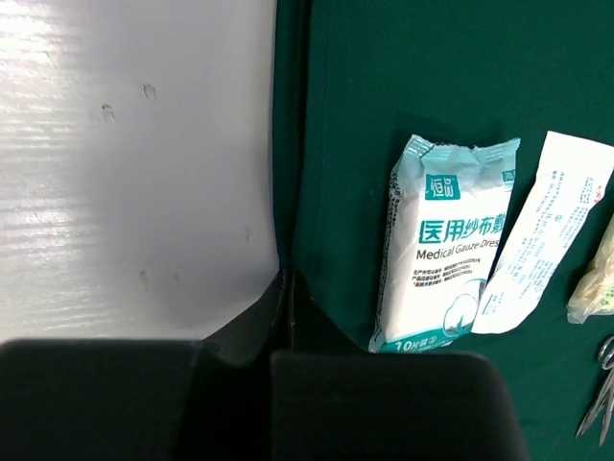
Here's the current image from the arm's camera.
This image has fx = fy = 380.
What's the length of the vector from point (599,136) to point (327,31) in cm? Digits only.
15.3
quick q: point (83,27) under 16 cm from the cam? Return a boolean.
true
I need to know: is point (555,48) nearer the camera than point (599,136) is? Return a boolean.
true
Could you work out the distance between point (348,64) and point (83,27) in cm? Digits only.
7.5
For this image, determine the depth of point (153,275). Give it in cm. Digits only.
12.8
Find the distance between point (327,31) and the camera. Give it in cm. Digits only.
11.3
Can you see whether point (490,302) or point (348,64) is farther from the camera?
point (490,302)
